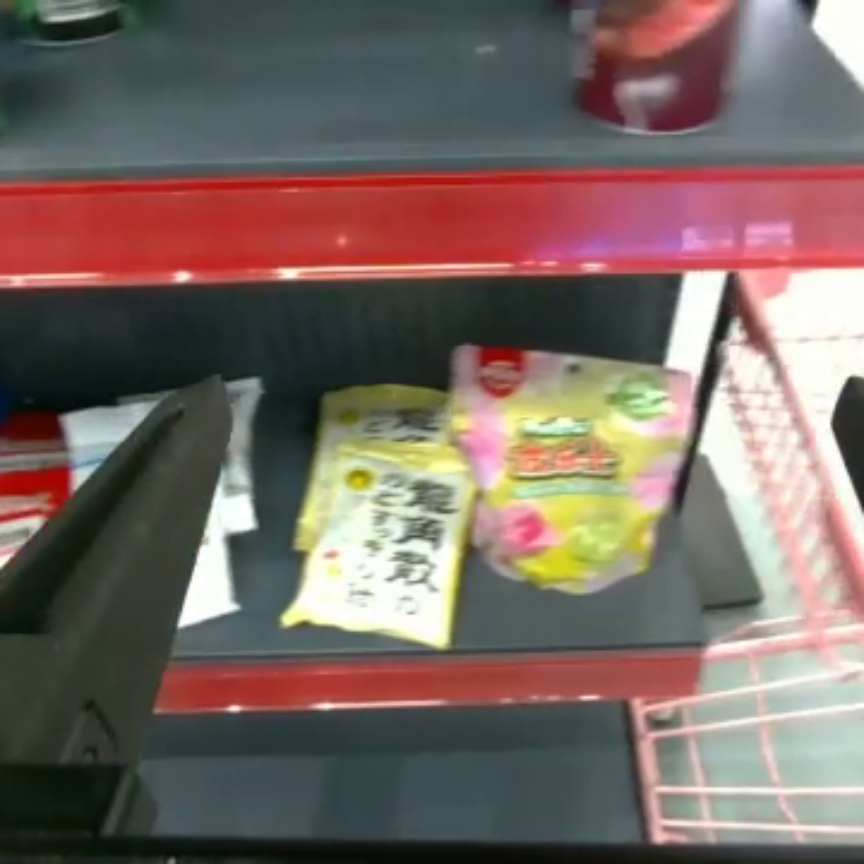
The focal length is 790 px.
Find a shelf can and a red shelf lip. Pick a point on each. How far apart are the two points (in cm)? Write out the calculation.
Shelf can: pixel (654, 44), depth: about 29.3 cm
Red shelf lip: pixel (596, 219), depth: about 31.5 cm
Offset in the image plane: about 6.3 cm
Depth offset = 31.5 - 29.3 = 2.2 cm
Distance = sqrt(offset in the image plane^2 + depth offset^2) = sqrt(6.3^2 + 2.2^2) = 6.7 cm
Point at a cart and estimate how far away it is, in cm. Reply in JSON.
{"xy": [793, 735], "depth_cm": 100.7}
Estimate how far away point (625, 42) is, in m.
0.297
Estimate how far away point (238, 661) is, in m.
0.612
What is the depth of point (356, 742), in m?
0.952
